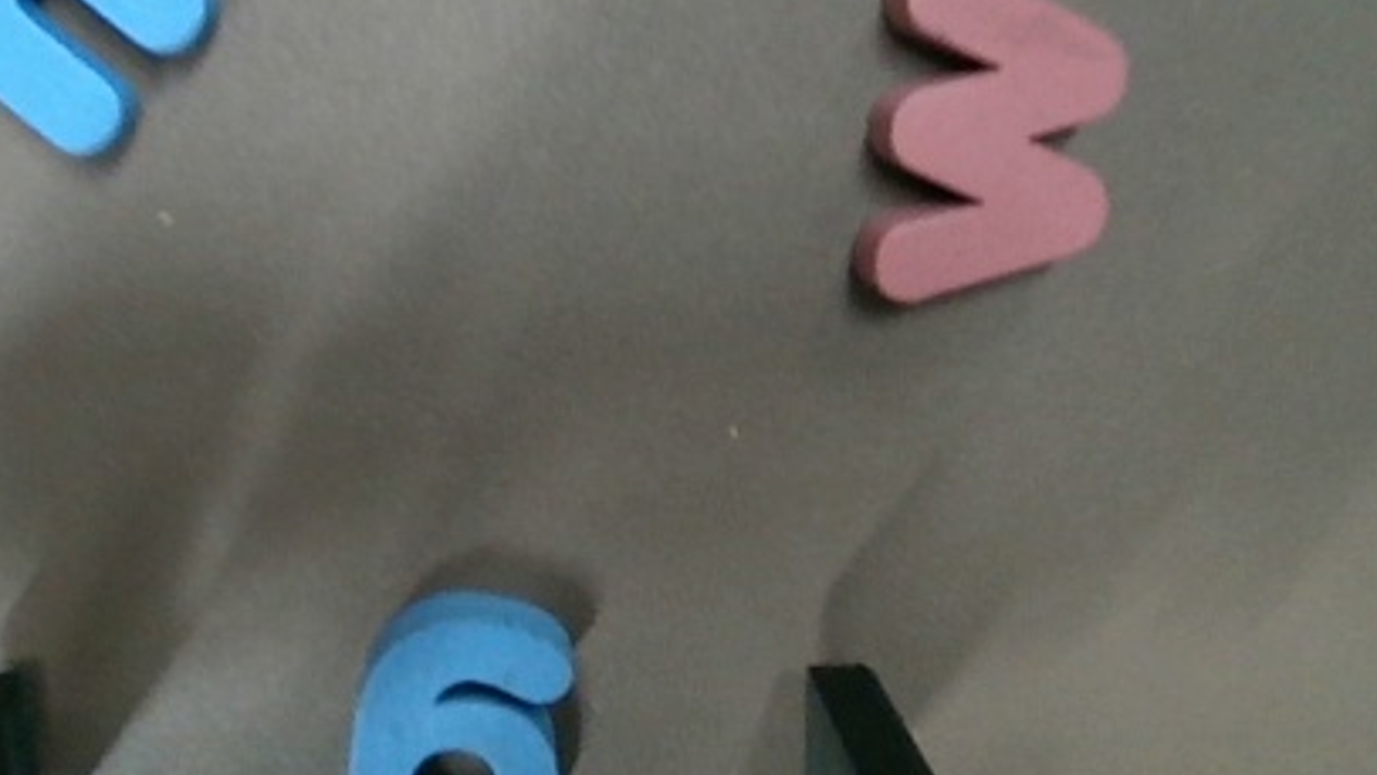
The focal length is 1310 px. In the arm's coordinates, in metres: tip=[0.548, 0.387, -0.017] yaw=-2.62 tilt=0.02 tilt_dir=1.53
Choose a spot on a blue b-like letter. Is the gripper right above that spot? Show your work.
Blue b-like letter: pixel (461, 742)
Where the gripper would land: (421, 688)
Error right in the image ≈ 0.005 m
Error up in the image ≈ 0.003 m
Image right, in the arm's axes = (cos(yaw), sin(yaw)) = (cos(-2.62), sin(-2.62)) = (-0.867, -0.498)
Image up, in the arm's axes = (-sin(yaw), cos(yaw)) = (0.498, -0.867)
Move = error right × image right + error up × image up = 0.005 × (-0.867, -0.498) + 0.003 × (0.498, -0.867) = (-0.003, -0.005) m
Goal = tip + move = (0.548, 0.387) + (-0.003, -0.005) = (0.545, 0.382) m
Distance to move = √((-0.003)² + (-0.005)²) = 0.006 m
Lined up (within 0.02 m)? 0.006 < 0.02, so yes
